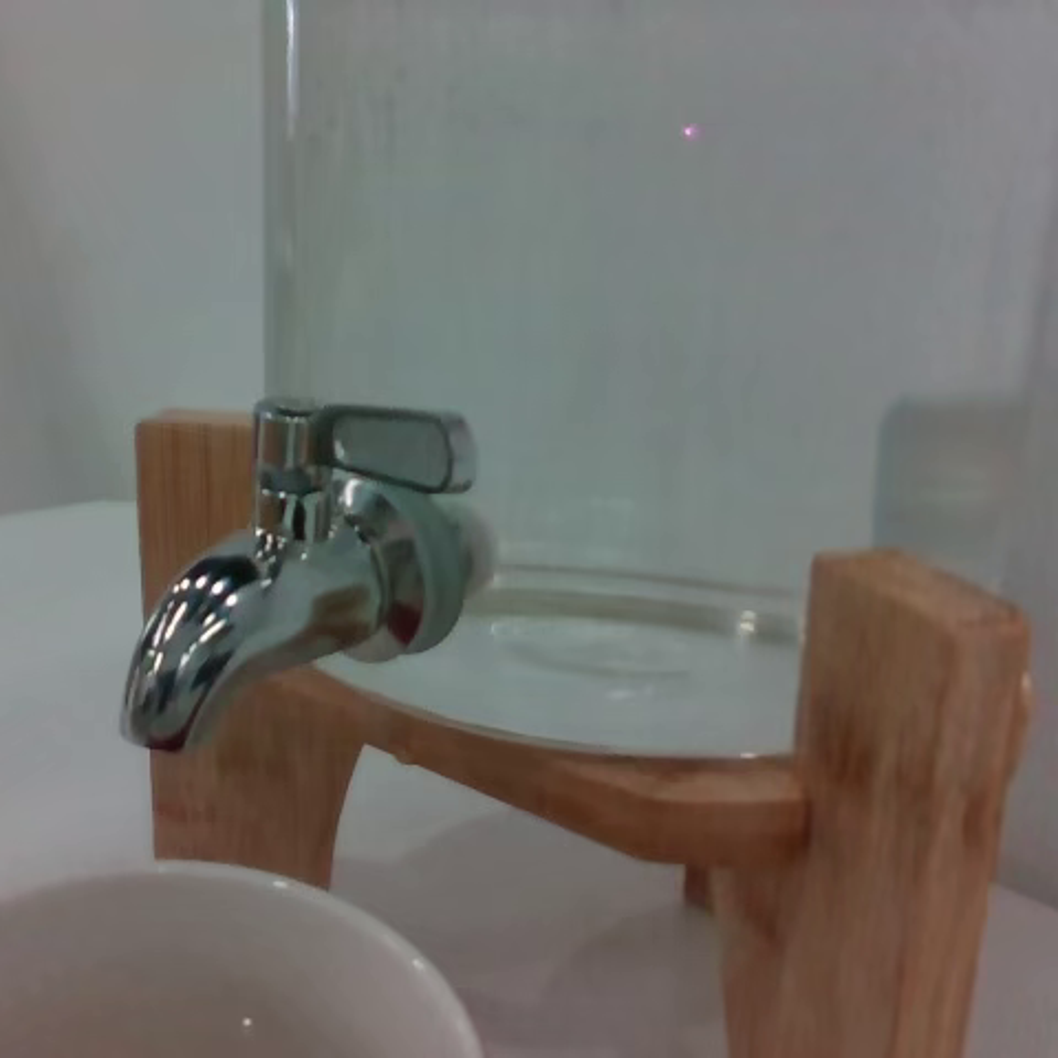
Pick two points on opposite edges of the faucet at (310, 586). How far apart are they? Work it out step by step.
Actual size ≈ 4.2 cm
Edges: (224, 542), (430, 647)
Apparent size = sqrt((430 - 224)^2 + (647 - 542)^2) = 231 px
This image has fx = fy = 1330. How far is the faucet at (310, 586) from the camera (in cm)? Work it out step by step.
Distance from the camera = focal length * actual size / apparent size = 1330 * 4.2 / 231 = 24.2 cm
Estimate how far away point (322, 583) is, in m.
0.23
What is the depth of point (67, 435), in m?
0.85
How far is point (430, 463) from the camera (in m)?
0.19
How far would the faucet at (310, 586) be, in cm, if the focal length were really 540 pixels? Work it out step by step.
Distance from the camera = focal length * actual size / apparent size = 540 * 4.2 / 231 = 9.8 cm
